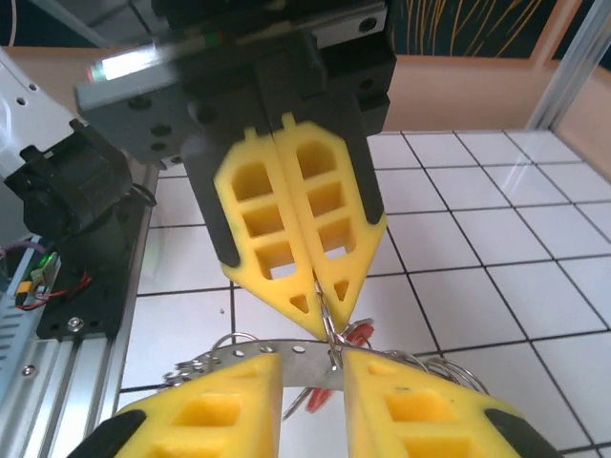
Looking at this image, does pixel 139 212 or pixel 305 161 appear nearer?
pixel 305 161

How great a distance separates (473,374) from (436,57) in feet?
1.715

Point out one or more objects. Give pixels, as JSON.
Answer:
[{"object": "key", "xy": [356, 331]}, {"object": "keyring", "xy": [272, 350]}]

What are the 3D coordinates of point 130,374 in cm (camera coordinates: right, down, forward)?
(-15.6, 12.6, 33.3)

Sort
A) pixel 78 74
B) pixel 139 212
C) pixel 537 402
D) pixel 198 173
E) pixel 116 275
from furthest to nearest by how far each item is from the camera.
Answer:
pixel 78 74
pixel 139 212
pixel 116 275
pixel 537 402
pixel 198 173

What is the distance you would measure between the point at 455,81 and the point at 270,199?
685mm

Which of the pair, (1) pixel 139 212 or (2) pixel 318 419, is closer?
(2) pixel 318 419

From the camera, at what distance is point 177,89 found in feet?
0.350

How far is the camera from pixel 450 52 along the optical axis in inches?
25.11

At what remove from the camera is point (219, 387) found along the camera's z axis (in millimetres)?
72

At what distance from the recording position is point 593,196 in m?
0.573

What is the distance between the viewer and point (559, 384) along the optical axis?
0.357 meters

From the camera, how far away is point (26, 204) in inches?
12.20

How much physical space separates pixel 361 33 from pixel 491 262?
1.346 feet

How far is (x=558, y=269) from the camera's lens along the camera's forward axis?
461 mm

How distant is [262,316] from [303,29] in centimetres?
31.2

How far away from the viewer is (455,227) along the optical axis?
50.2 cm

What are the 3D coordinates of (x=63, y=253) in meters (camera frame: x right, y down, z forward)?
(-0.238, 0.020, 0.368)
